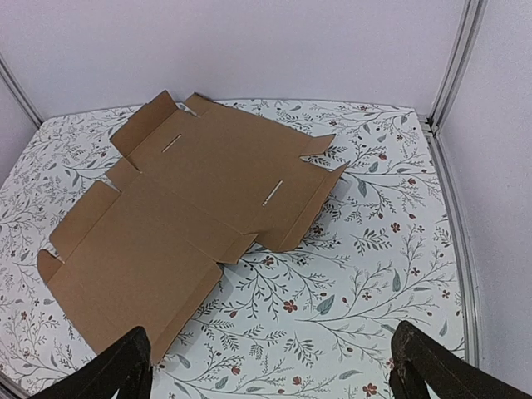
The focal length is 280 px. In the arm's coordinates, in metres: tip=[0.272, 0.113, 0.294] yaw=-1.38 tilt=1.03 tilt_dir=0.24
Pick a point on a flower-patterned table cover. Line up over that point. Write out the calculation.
Flower-patterned table cover: pixel (298, 323)
Spot straight below the gripper: (289, 361)
Gap right in the image ≈ 0.013 m
Gap up in the image ≈ 0.051 m
Image right, in the arm's axes = (cos(yaw), sin(yaw)) = (cos(-1.38), sin(-1.38)) = (0.190, -0.982)
Image up, in the arm's axes = (-sin(yaw), cos(yaw)) = (0.982, 0.190)
Move = gap right × image right + gap up × image up = 0.013 × (0.190, -0.982) + 0.051 × (0.982, 0.190) = (0.053, -0.003) m
New position = tip + move = (0.272, 0.113) + (0.053, -0.003) = (0.325, 0.110) m
Length of the move = √(0.053² + (-0.003)²) = 0.053 m
Already lined up (within 0.02 m)? 0.053 ≥ 0.02, so no
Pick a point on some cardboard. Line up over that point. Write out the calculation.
Cardboard: pixel (214, 180)
Spot straight below the gripper: (289, 361)
Gap right in the image ≈ -0.120 m
Gap up in the image ≈ 0.303 m
Image right, in the arm's axes = (cos(yaw), sin(yaw)) = (cos(-1.38), sin(-1.38)) = (0.190, -0.982)
Image up, in the arm's axes = (-sin(yaw), cos(yaw)) = (0.982, 0.190)
Move = gap right × image right + gap up × image up = -0.120 × (0.190, -0.982) + 0.303 × (0.982, 0.190) = (0.275, 0.175) m
New position = tip + move = (0.272, 0.113) + (0.275, 0.175) = (0.547, 0.288) m
Length of the move = √(0.275² + 0.175²) = 0.326 m
Already lined up (within 0.02 m)? 0.326 ≥ 0.02, so no
